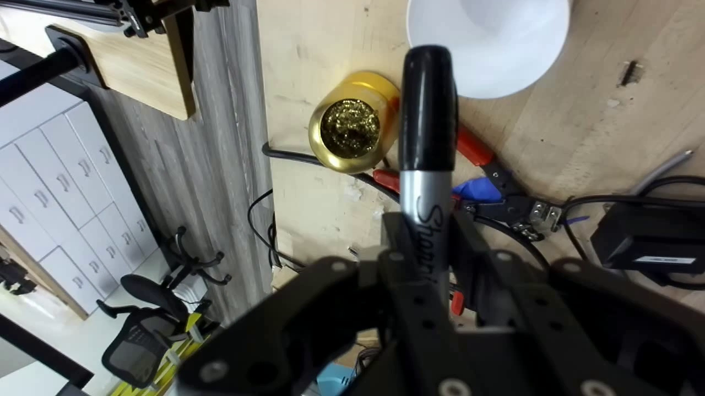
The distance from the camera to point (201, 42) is 184.5 cm.
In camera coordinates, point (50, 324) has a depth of 326.4 cm.
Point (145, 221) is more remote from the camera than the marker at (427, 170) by 345.6 cm.
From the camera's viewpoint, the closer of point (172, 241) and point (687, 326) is point (687, 326).
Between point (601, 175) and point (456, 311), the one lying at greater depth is point (456, 311).
